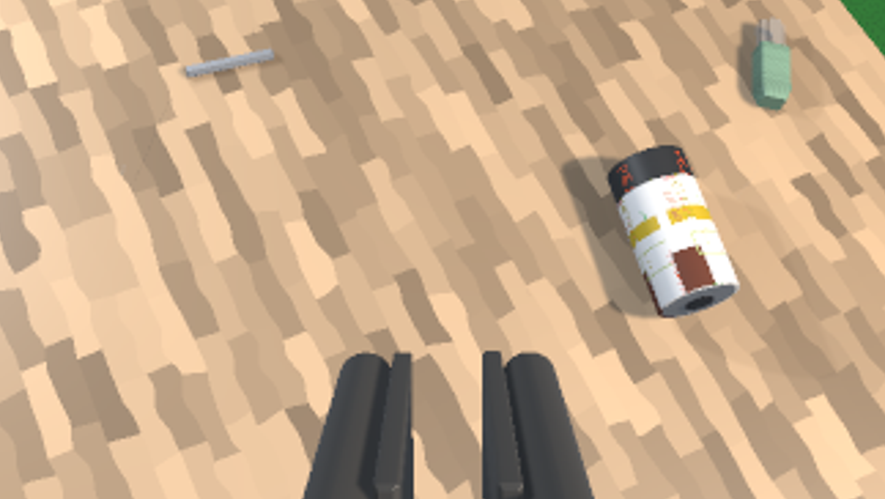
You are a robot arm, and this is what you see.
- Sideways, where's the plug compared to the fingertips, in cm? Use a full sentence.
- To be in line with the plug, the fingertips should slide 15 centimetres to the right.
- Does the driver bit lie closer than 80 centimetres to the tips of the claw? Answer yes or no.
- yes
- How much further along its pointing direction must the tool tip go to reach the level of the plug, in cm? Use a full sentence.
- To be level with the plug, the gripper must still advance 35 centimetres.
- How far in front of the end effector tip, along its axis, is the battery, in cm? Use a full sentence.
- In the gripper's forward direction, the gap from the tips to the battery measures 26 centimetres.
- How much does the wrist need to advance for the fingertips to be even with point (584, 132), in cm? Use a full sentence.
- The approach-axis offset between the TCP and point (584, 132) is 32 centimetres.
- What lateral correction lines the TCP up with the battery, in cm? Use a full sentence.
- The left/right displacement of the battery relative to the tool tip is 9 centimetres to the right.
